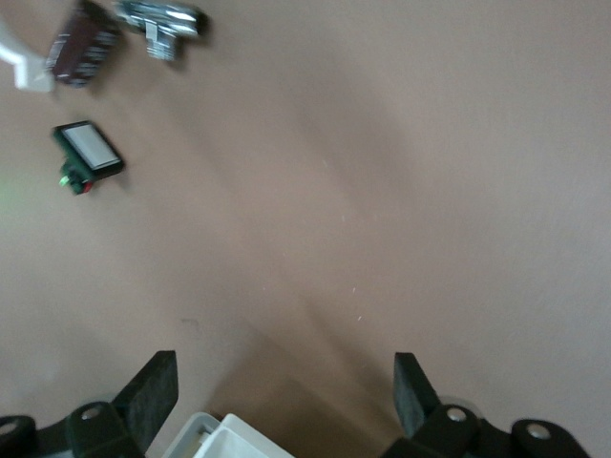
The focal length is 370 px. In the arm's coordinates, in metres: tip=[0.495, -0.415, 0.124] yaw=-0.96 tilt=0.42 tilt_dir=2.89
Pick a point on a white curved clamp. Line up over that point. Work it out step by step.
White curved clamp: at (32, 76)
Where the gripper would land: (350, 255)
Gap right in the picture ≈ -0.266 m
Gap up in the picture ≈ 0.135 m
Picture right, in the arm's axes = (cos(yaw), sin(yaw)) = (cos(-0.96), sin(-0.96)) = (0.574, -0.819)
Picture up, in the arm's axes = (-sin(yaw), cos(yaw)) = (0.819, 0.574)
Move = gap right · picture right + gap up · picture up = -0.266 · (0.574, -0.819) + 0.135 · (0.819, 0.574) = (-0.042, 0.295) m
Goal = tip + move = (0.495, -0.415) + (-0.042, 0.295) = (0.453, -0.120) m
Length of the move = √((-0.042)² + 0.295²) = 0.298 m
Lined up to begin with (within 0.02 m)? 0.298 ≥ 0.02, so no
